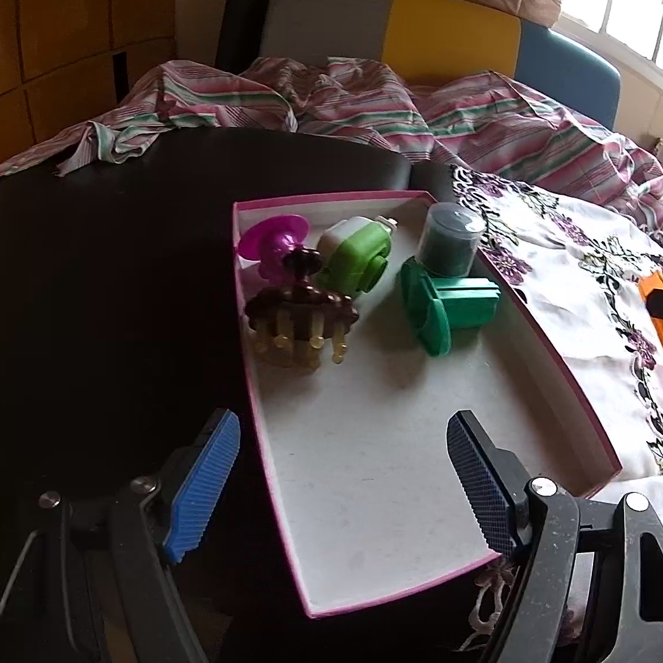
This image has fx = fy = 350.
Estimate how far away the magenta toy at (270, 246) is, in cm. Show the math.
Physical span ≈ 4.7 cm
Edge pixels: (261, 276), (280, 215)
Span in the image = √((280 − 261)² + (276 − 215)²) = 64 px
Depth = focal length × physical span / span in the image = 350 × 4.7 / 64 = 25.7 cm
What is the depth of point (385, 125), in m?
0.613
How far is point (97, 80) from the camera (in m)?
0.729
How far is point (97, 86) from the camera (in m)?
0.741
